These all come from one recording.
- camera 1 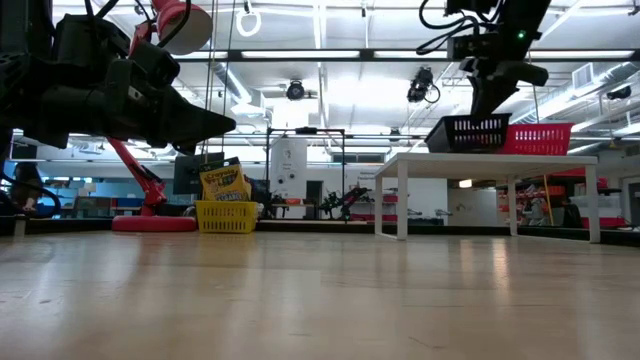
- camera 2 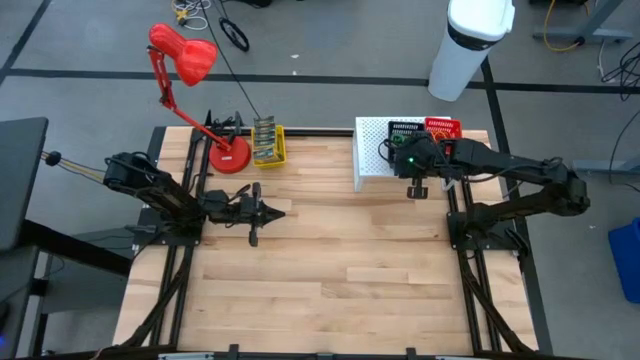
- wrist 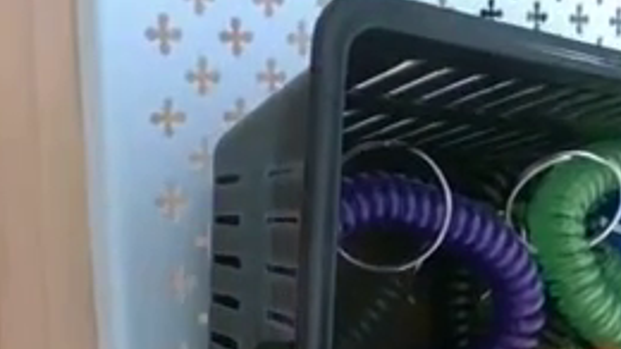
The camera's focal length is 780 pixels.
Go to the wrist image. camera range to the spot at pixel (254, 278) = 12.6 cm
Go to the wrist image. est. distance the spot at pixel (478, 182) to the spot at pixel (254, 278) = 7.0 cm
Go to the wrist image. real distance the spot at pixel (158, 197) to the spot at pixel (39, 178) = 13.7 cm
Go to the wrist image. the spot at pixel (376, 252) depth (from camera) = 16.5 cm
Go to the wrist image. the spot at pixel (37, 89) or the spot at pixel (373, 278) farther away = the spot at pixel (37, 89)
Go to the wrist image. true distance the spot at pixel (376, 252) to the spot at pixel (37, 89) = 15.8 cm
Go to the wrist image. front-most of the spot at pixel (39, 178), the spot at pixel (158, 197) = the spot at pixel (158, 197)
